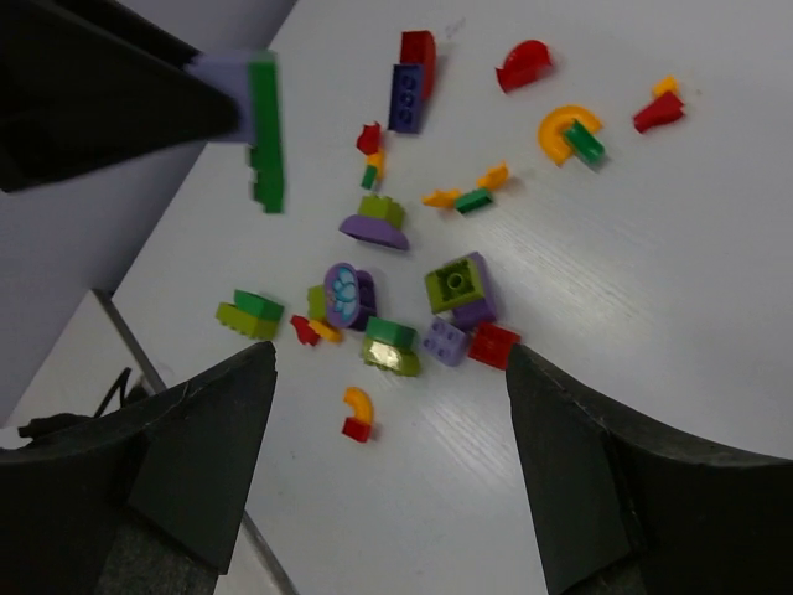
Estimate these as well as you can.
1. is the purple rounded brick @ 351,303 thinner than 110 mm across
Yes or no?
Yes
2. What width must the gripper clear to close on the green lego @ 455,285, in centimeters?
Probably around 4.6 cm.
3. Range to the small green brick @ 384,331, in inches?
That's 16.8 in.
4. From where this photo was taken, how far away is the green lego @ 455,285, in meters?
Roughly 0.401 m.
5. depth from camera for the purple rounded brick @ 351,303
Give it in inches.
Looks like 17.7 in.
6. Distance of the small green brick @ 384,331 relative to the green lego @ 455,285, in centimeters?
Around 7.6 cm, point to point.
